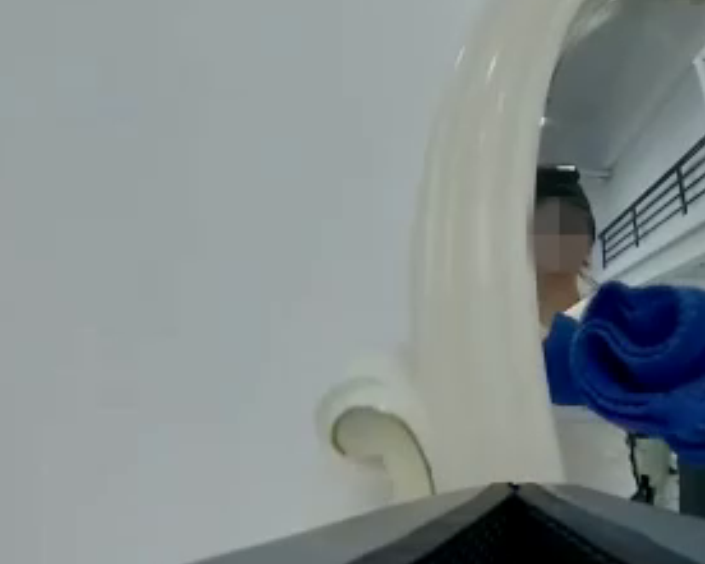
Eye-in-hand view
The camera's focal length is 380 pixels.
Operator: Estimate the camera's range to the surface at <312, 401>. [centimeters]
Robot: 15.0
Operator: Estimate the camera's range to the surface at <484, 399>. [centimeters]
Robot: 12.8
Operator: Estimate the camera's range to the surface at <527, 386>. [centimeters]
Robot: 12.4
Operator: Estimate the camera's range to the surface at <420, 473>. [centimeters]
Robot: 13.0
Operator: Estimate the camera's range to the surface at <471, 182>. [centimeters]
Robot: 14.7
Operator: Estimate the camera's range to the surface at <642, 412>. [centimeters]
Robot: 8.7
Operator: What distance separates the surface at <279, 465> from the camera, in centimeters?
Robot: 15.1
